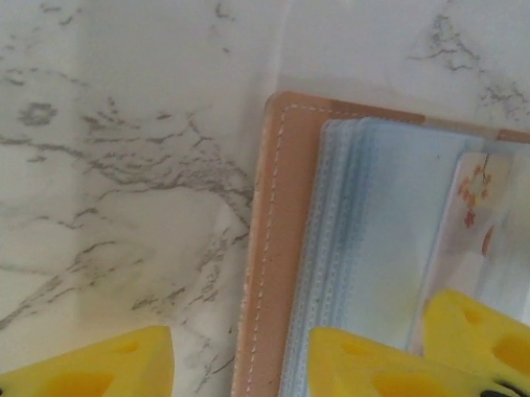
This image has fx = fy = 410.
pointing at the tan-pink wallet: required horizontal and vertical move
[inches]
Right 0.5 in / up 1.9 in.
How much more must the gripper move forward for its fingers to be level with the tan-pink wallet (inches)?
0.9 in.
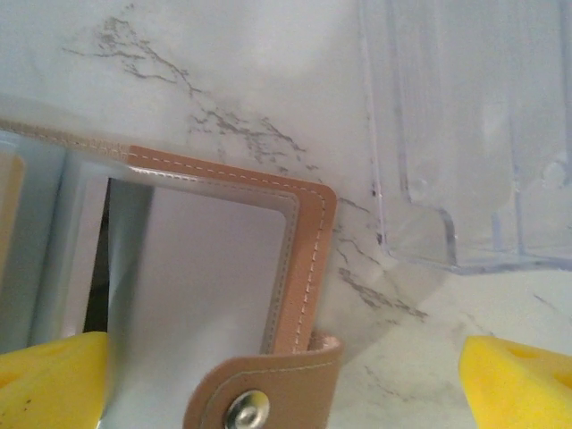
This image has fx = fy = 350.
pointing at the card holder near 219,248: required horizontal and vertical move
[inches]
Left 0.7 in / up 1.0 in.
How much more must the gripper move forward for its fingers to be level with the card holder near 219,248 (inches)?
0.4 in.
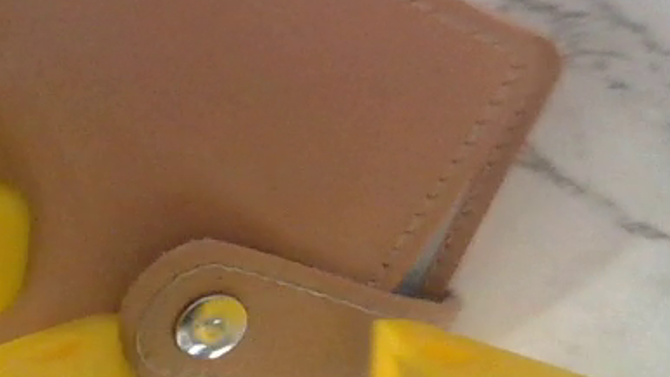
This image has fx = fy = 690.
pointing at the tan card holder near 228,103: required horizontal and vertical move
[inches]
Left 0.1 in / up 1.4 in.
